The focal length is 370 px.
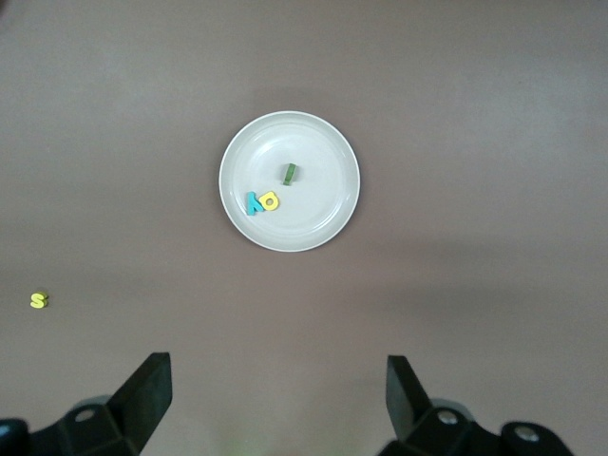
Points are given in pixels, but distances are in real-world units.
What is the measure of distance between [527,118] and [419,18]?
21.2 centimetres

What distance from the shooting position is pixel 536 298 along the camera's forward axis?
0.587 meters

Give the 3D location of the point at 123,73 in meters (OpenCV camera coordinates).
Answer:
(-0.255, -0.217, 0.507)

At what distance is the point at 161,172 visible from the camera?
0.537 meters

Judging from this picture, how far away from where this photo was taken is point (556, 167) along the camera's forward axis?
0.544 metres

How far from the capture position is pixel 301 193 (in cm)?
54.3

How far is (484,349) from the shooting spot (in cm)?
60.5

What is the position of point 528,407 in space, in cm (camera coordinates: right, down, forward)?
(38.4, 30.7, 62.8)

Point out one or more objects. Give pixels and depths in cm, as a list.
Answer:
- beige plate (318, 203): 54.6 cm

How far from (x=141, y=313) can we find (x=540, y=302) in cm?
64.1

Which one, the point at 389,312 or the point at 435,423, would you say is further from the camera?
the point at 389,312

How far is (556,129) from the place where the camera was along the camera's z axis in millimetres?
533

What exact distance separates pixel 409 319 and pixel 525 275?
19.6 centimetres

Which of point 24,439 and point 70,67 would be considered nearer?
point 24,439

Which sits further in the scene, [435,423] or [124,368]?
[124,368]

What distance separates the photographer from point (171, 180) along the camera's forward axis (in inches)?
21.25

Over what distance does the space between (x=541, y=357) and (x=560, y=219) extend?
0.769 feet

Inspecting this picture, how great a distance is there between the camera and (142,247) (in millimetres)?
561
